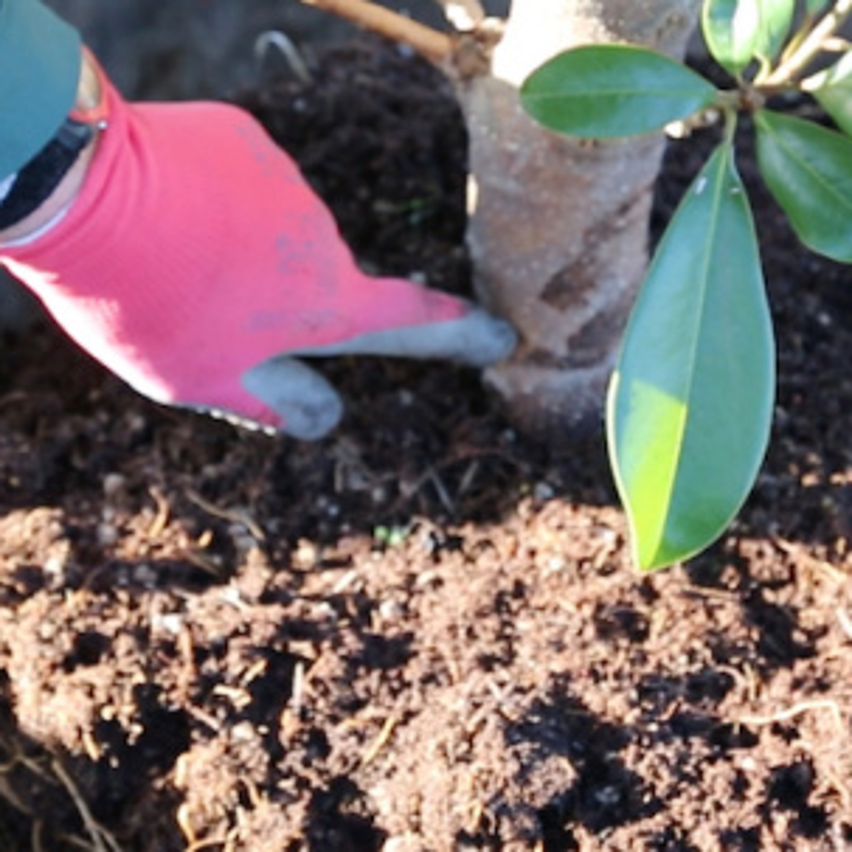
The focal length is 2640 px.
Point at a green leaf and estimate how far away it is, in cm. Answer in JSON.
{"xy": [693, 375], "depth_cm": 85.5}
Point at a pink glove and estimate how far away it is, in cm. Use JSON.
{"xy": [226, 271], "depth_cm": 97.1}
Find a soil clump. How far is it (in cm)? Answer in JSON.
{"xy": [518, 611], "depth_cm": 98.2}
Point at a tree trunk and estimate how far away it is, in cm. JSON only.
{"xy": [563, 1], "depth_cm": 93.4}
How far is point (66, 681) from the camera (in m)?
0.962
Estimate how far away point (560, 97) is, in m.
0.879
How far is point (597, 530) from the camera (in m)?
1.011
